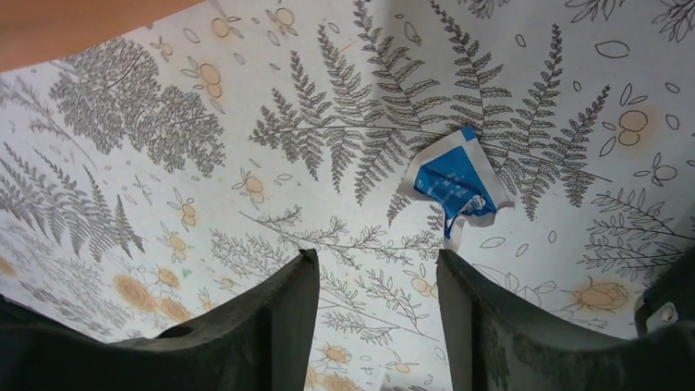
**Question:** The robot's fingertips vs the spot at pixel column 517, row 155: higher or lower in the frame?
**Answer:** The robot's fingertips are lower in the frame.

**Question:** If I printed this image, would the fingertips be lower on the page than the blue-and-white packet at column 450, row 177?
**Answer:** Yes.

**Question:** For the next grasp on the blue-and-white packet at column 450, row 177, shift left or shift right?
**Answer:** With the gripper as reference, the blue-and-white packet at column 450, row 177 sits to the right.

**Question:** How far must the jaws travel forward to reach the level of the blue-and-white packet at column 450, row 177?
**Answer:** Projected onto the approach axis, the distance from the fingertips to the blue-and-white packet at column 450, row 177 comes to 38 mm.

